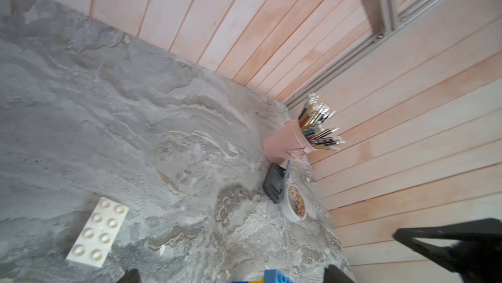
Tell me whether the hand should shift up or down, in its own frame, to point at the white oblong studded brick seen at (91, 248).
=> Down.
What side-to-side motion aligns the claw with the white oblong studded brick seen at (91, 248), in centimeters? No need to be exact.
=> Left 14 cm.
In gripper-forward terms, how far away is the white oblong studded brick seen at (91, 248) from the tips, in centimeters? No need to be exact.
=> 7 cm.
